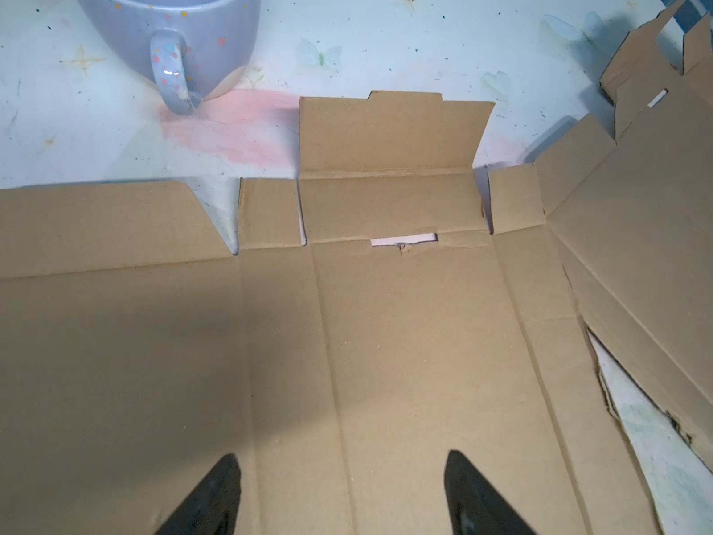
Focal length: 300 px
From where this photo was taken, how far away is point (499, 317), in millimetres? Looks like 244 mm.
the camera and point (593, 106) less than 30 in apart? Yes.
